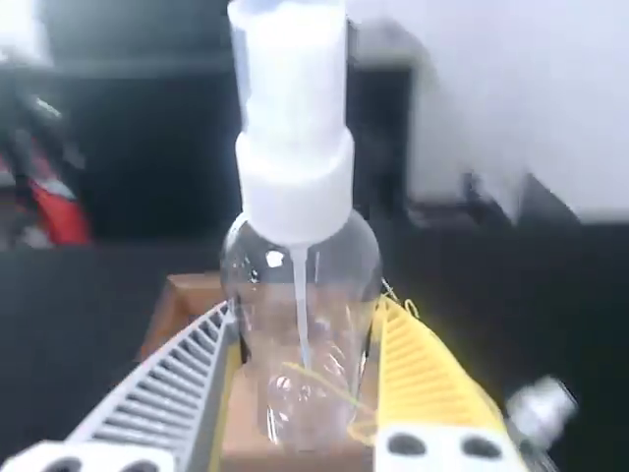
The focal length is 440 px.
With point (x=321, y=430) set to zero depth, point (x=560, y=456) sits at 17.2 cm.
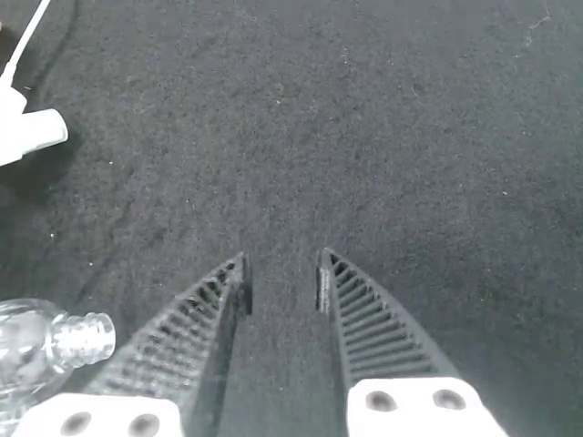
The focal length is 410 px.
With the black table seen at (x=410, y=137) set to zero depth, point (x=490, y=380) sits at -4.2 cm.
